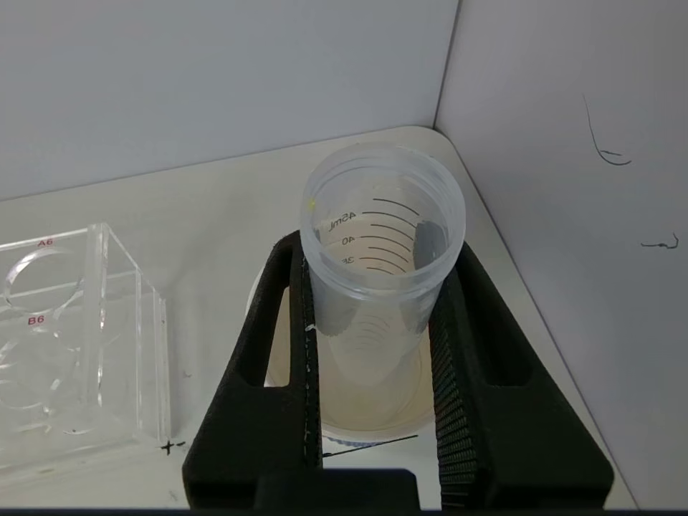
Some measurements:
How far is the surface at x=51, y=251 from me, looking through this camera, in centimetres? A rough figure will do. About 19 cm from the camera.
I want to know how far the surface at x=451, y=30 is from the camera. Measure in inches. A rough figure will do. 11 in, roughly.
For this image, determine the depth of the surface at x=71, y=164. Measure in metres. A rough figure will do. Roughly 0.29 m.
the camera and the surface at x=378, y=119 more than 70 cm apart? no
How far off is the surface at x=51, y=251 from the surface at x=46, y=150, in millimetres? I'd say 114 mm.
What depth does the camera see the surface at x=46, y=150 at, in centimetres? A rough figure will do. Its depth is about 27 cm.
